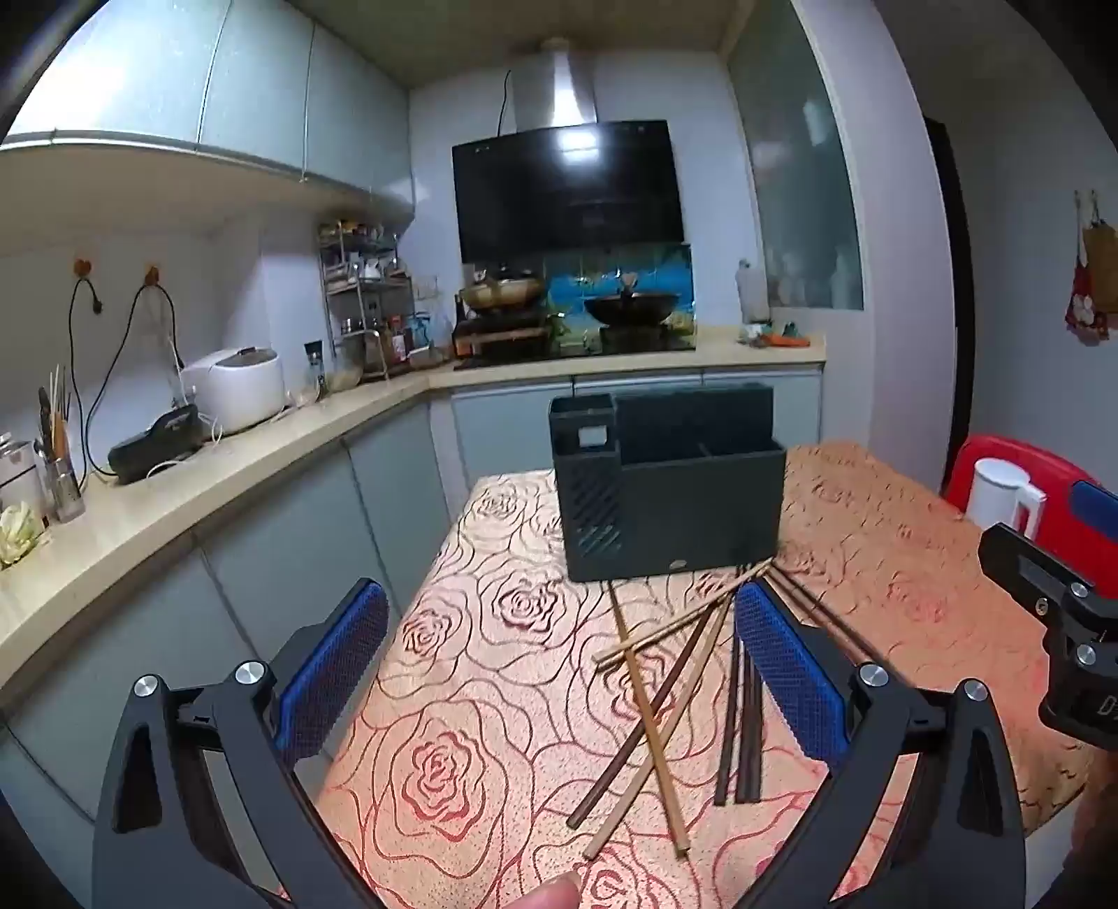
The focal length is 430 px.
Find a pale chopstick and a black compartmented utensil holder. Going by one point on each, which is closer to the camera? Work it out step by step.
Pale chopstick: at (627, 800), depth ≈ 18.3 cm
Black compartmented utensil holder: at (665, 481), depth ≈ 35.6 cm
Comparison: 18.3 < 35.6
Closer to the camera: pale chopstick
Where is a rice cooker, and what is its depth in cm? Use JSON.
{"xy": [235, 386], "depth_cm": 80.8}
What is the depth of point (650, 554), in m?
0.383
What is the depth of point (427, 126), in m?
1.384
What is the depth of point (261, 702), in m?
0.057
